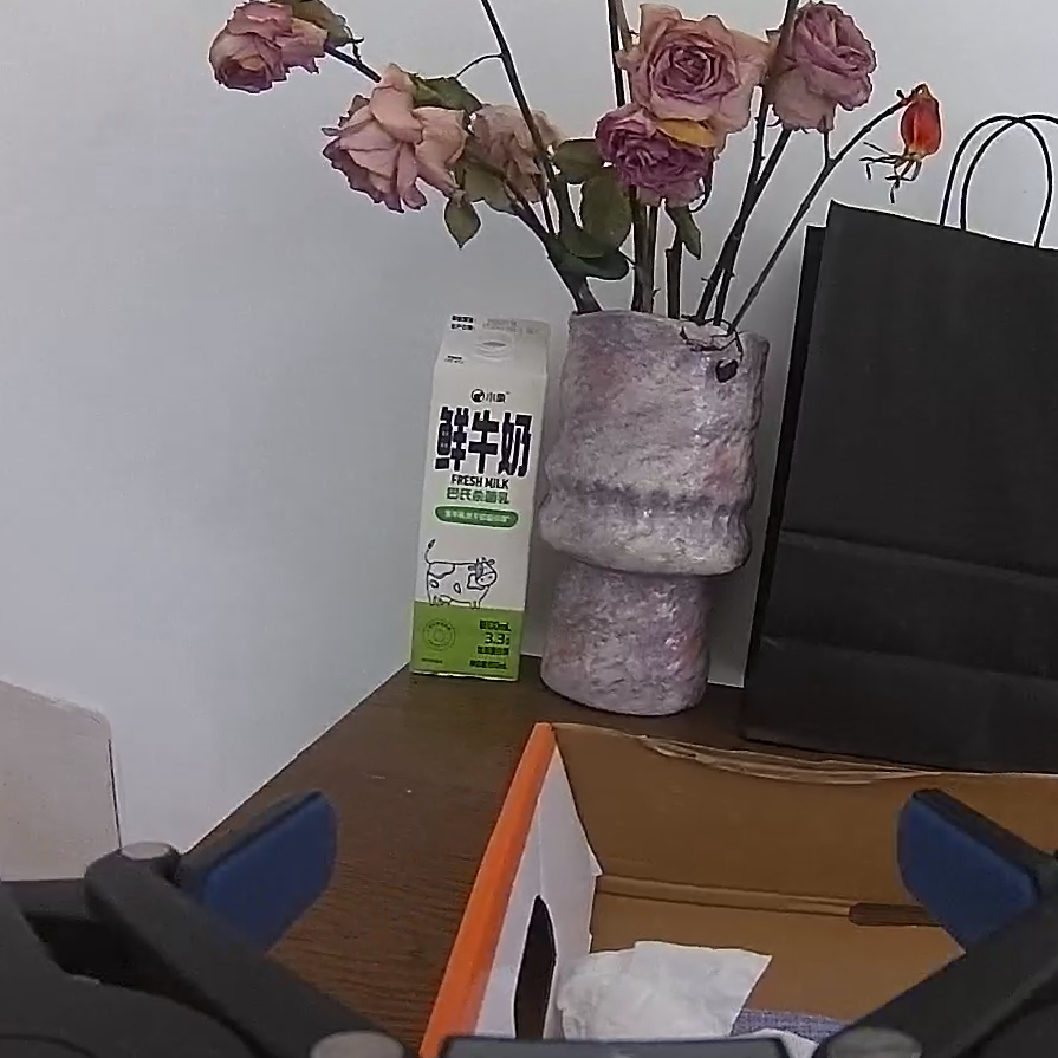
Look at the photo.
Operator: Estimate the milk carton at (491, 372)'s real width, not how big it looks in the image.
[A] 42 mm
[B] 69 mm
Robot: B
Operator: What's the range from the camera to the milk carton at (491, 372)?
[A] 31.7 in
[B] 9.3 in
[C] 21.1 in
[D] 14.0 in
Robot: C
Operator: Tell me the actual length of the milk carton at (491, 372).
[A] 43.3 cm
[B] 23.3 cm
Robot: B
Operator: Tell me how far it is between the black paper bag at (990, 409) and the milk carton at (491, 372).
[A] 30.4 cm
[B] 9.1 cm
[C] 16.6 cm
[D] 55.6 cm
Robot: A
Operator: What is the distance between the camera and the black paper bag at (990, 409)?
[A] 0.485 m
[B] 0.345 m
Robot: A
